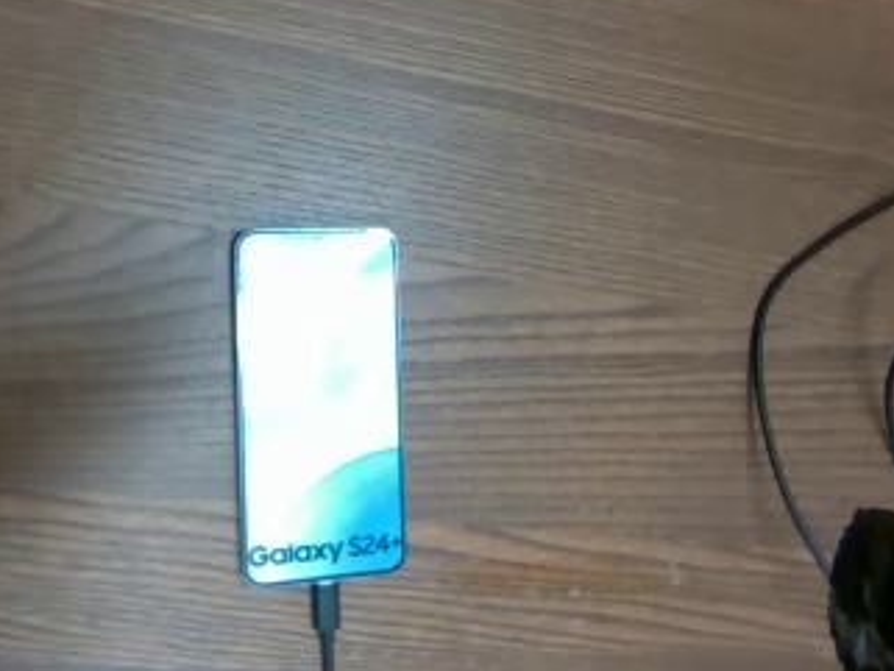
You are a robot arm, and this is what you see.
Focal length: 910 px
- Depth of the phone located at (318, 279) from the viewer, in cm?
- Approximately 41.1 cm.
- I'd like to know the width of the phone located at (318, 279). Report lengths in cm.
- Roughly 7.4 cm.
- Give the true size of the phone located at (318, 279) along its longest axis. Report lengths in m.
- That's around 0.157 m.
